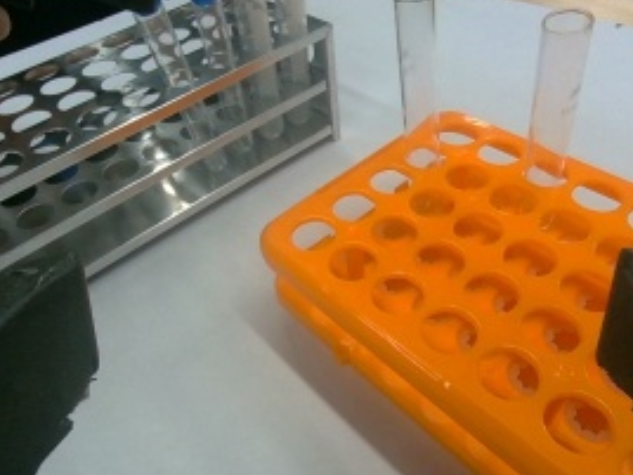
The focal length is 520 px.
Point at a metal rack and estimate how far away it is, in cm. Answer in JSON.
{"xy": [57, 164], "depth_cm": 22.1}
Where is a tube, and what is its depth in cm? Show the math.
Location: (568, 24)
Edges: (535, 93), (576, 100)
Size in the image = sqrt((576 - 535)^2 + (100 - 93)^2) = 42 px
Physical size: about 1.4 cm
Depth = focal length * physical size / size in the image = 520 * 1.4 / 42 = 17.3 cm
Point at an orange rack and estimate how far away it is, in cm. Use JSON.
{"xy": [442, 263], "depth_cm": 19.0}
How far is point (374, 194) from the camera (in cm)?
21.6
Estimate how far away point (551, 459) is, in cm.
13.5
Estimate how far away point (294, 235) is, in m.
0.206
